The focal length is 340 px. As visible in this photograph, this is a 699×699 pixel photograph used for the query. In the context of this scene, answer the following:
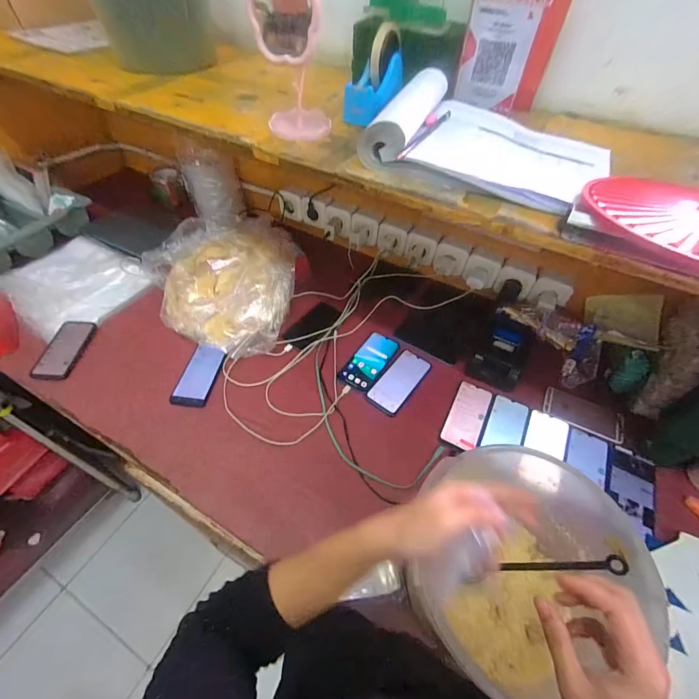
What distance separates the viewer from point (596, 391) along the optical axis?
0.732 metres

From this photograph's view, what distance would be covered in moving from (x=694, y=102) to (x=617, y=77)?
0.448ft

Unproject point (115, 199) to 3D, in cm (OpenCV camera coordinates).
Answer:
(-75.8, -48.4, 111.3)

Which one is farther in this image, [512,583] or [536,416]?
[536,416]

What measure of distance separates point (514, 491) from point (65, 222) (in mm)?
1343

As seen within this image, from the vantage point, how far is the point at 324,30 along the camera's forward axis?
29.16 inches

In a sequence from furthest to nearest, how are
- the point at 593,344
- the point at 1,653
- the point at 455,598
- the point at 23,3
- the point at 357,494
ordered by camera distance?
the point at 1,653, the point at 23,3, the point at 593,344, the point at 357,494, the point at 455,598

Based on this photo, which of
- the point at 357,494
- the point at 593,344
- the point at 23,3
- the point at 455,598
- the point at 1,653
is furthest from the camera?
the point at 1,653

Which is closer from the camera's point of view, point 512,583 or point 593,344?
point 512,583

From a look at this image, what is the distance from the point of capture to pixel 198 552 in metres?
1.275

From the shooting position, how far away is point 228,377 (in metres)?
0.752

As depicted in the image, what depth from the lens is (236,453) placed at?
2.169ft

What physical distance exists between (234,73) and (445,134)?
1.701ft

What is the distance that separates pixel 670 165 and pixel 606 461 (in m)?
0.522

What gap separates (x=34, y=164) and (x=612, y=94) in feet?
4.860

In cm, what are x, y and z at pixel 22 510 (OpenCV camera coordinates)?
(-111.6, 54.7, 117.3)

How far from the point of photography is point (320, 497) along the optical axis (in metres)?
0.627

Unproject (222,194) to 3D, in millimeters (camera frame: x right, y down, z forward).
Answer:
(-389, -476, 1057)

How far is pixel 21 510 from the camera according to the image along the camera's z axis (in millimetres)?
1171

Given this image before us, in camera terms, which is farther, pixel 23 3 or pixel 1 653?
pixel 1 653

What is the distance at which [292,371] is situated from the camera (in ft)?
2.548

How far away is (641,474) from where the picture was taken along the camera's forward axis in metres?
0.640

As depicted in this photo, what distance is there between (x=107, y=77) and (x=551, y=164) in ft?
2.854
